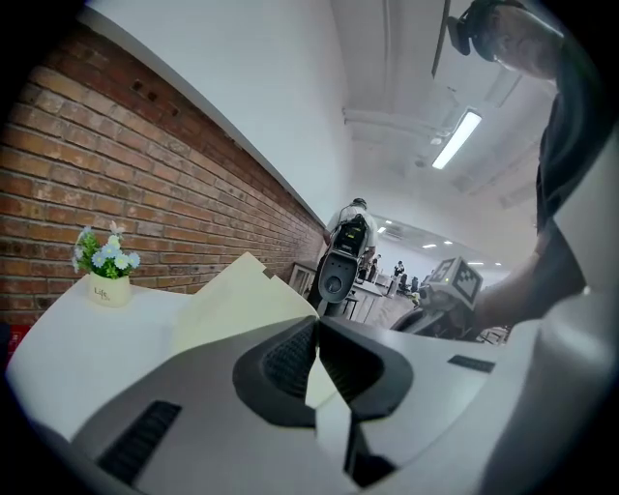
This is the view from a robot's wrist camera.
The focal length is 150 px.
Question: Quick one: point [342, 191] nearer the lens than point [253, 215]? (yes/no)
Answer: No

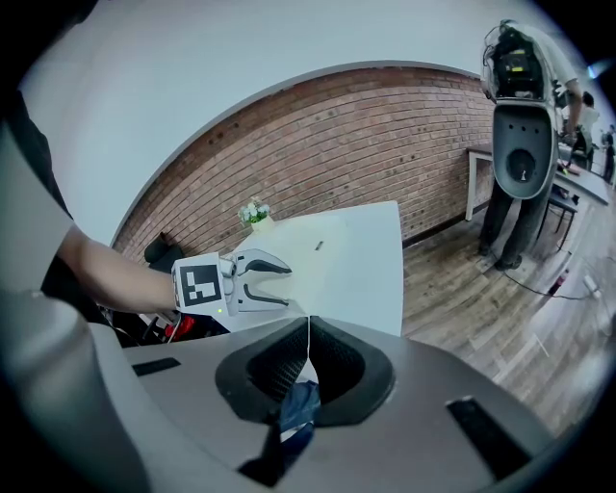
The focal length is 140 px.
Question: Quick one: point [260, 246] nearer the lens than point [357, 257]? (yes/no)
Answer: No

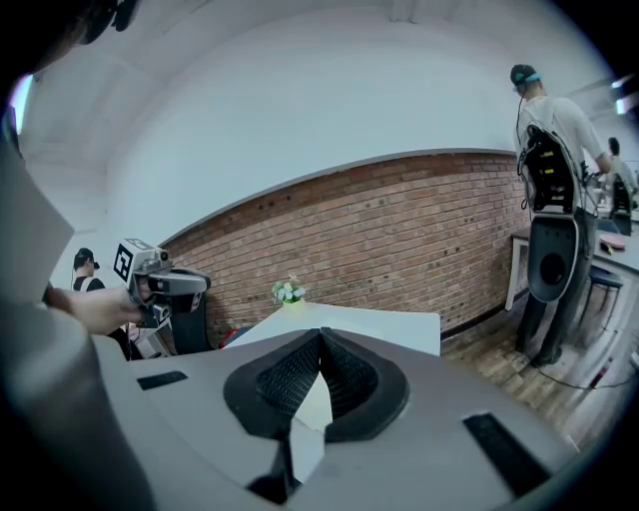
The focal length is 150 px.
Question: Quick one: point [244, 180] nearer the lens than point [399, 278]? (yes/no)
Answer: Yes

